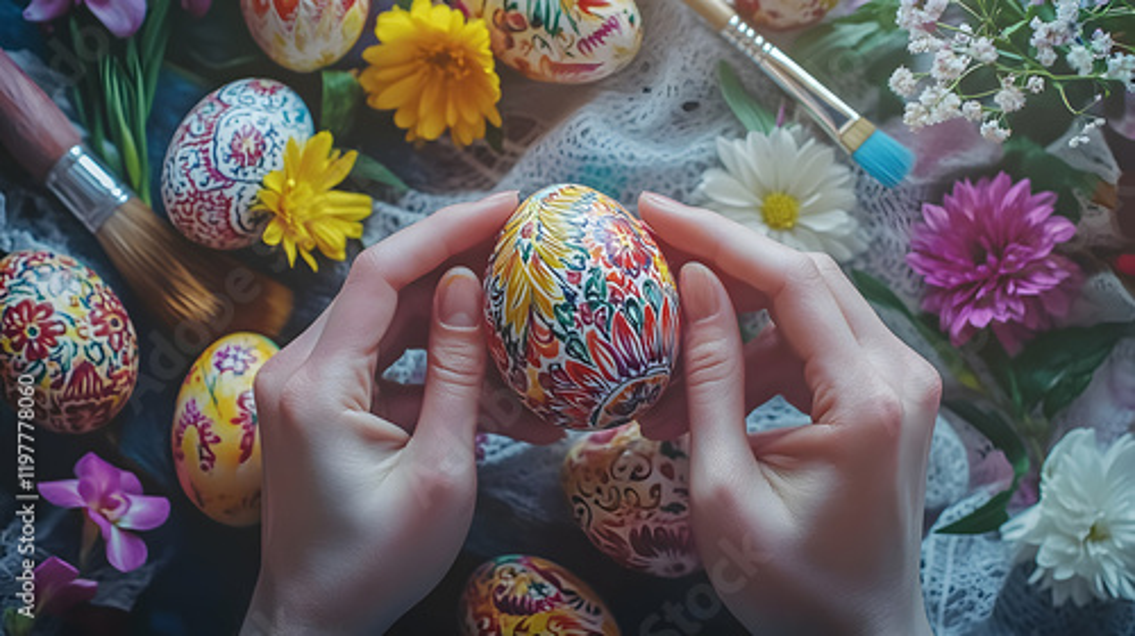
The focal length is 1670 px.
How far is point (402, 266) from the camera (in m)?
0.446
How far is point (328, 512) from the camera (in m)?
0.430
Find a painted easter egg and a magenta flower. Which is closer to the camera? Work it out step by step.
Painted easter egg: pixel (582, 310), depth ≈ 41.7 cm
Magenta flower: pixel (995, 262), depth ≈ 47.3 cm
Compare the depths: 41.7 < 47.3
Closer to the camera: painted easter egg
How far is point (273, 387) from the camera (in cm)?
44.2
